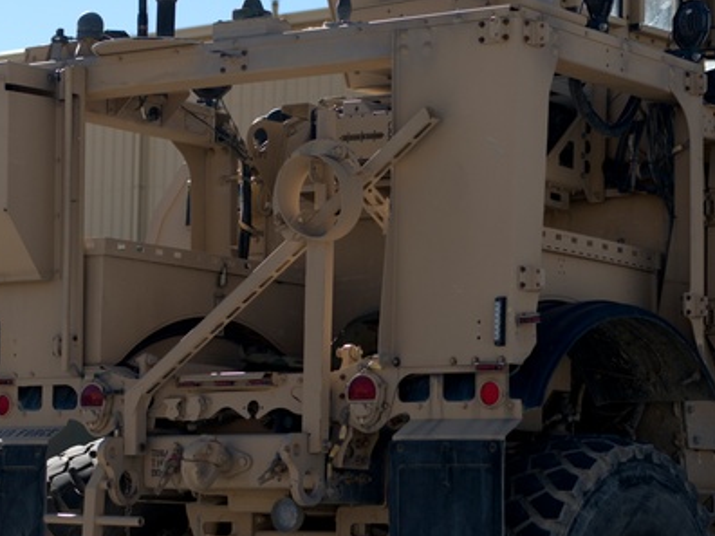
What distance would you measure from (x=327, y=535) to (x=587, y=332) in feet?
4.30

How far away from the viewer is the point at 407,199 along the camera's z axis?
7.73 meters

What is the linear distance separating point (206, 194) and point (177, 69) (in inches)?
47.6

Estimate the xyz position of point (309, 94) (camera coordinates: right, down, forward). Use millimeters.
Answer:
(-726, -2645, 30792)

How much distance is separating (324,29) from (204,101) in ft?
4.93

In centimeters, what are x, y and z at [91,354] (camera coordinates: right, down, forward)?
(-112, 37, 859)

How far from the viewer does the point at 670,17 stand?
30.3ft

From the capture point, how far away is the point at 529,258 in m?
7.54

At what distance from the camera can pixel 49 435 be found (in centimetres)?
837

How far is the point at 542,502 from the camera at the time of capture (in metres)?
7.31

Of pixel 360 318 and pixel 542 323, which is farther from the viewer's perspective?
pixel 360 318

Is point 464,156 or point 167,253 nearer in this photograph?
point 464,156

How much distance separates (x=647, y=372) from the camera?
8.46 m

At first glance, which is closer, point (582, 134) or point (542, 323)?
point (542, 323)

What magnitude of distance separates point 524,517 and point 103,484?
1.79 meters

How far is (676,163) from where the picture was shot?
881 centimetres

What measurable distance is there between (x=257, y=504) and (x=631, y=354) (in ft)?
5.65

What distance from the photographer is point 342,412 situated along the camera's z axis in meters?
7.75

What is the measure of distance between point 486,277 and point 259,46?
1568 mm

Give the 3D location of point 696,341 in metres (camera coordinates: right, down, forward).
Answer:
(1.47, 0.32, 8.69)

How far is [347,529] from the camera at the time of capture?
7.88 m
